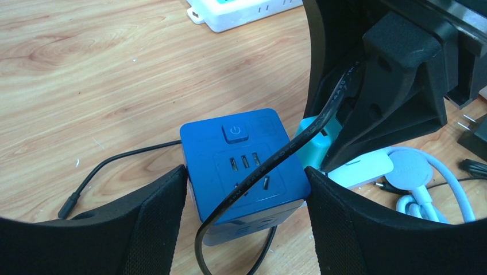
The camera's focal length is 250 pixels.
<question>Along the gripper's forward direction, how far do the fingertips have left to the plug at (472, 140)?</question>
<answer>89mm</answer>
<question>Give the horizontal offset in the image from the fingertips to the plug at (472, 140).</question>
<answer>right 237mm</answer>
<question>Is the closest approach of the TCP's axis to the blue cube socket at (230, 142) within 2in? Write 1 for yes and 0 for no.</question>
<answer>1</answer>
